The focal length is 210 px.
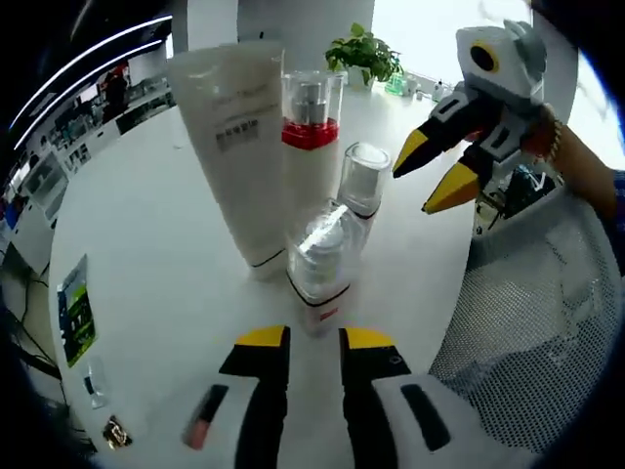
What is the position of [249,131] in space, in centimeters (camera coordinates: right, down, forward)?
(-3.3, -5.1, 8.9)

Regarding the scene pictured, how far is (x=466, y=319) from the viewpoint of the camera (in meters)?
0.168

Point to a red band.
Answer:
(311,127)

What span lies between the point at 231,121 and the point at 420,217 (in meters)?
0.259

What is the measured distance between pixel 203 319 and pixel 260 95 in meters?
0.183

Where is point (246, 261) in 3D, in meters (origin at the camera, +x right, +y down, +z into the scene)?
(-0.058, 0.022, 0.163)

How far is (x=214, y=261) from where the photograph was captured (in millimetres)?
199

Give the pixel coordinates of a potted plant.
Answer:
[366,54]

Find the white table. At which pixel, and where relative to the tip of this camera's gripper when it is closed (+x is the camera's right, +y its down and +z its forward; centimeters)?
(146,225), offset (-24.1, -6.4, 9.8)

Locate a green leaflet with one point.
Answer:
(73,308)

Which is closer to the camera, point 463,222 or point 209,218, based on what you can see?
point 209,218

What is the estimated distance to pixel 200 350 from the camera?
5.55 inches

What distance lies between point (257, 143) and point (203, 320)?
160 millimetres

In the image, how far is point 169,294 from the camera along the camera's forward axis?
0.554ft

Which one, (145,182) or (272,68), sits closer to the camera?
(272,68)

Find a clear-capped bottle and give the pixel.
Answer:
(361, 181)

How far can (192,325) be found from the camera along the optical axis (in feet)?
0.505

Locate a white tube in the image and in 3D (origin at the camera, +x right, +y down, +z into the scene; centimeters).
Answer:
[229, 147], at (-4.1, -4.2, 8.6)

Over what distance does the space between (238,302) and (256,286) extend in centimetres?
2.3

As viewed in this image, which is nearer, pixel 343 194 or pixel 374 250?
pixel 343 194

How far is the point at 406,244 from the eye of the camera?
22.8 centimetres

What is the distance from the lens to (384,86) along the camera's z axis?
0.955m

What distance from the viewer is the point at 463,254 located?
0.223 meters
